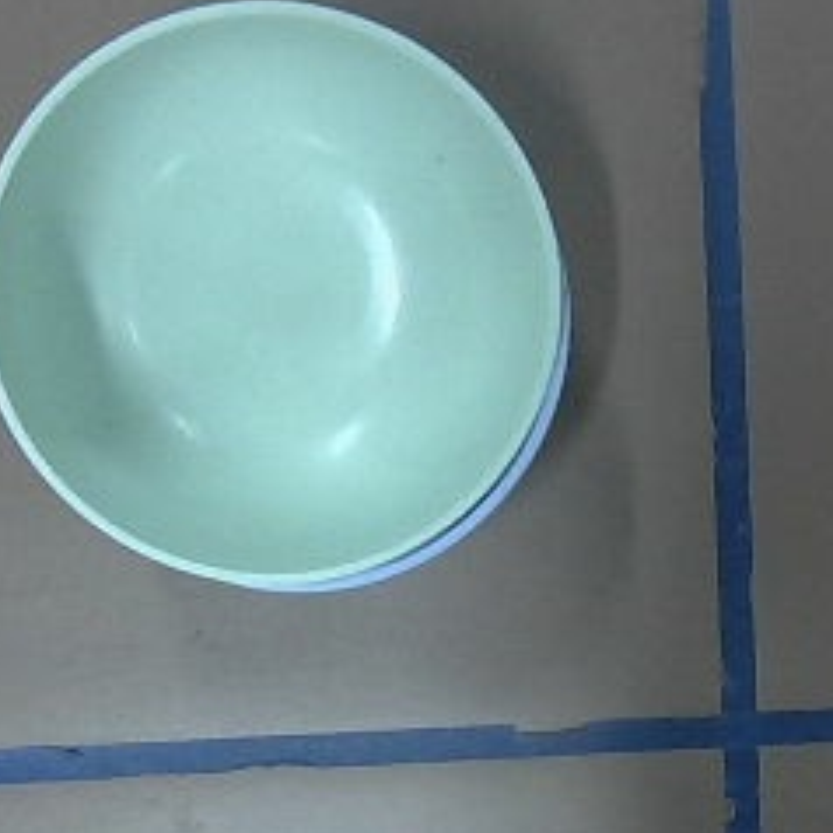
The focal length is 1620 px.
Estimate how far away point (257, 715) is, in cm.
46.5
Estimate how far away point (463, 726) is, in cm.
46.5
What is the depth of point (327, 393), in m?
0.45
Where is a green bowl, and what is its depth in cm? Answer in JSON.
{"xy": [271, 313], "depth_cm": 44.2}
